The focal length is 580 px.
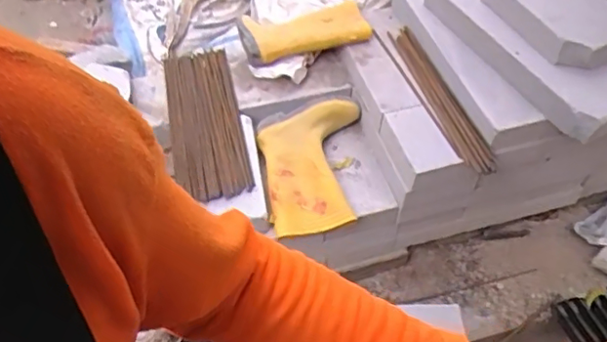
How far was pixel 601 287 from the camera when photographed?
5.337 ft

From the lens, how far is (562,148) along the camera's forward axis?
143.6 centimetres

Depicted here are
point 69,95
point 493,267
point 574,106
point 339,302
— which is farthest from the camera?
point 493,267

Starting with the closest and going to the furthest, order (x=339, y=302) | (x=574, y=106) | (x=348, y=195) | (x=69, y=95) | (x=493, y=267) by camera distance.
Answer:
(x=69, y=95) → (x=339, y=302) → (x=574, y=106) → (x=348, y=195) → (x=493, y=267)

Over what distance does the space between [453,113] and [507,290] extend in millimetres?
566

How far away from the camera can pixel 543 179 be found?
1.53 metres

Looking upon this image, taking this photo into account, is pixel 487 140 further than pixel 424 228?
No

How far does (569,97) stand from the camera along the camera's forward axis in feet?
4.26

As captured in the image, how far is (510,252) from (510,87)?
1.759 feet

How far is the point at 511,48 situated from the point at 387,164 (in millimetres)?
409

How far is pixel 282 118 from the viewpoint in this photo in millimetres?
1527

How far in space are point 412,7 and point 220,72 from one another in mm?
586

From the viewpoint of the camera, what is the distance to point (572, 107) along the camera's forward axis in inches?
50.95

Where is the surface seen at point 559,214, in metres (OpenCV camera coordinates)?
(0.770, 0.131, 1.742)

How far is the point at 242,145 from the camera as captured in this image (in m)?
1.51

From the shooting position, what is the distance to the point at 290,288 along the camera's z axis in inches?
18.38

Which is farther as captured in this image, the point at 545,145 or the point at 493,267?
the point at 493,267

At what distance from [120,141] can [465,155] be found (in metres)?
1.18

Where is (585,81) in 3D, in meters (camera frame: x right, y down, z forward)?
(0.629, -0.199, 1.295)

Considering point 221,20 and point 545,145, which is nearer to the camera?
point 545,145

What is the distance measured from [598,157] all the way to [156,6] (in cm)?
150.6

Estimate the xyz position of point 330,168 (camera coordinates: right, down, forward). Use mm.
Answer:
(68, -6, 1463)

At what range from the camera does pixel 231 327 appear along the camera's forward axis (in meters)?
0.47
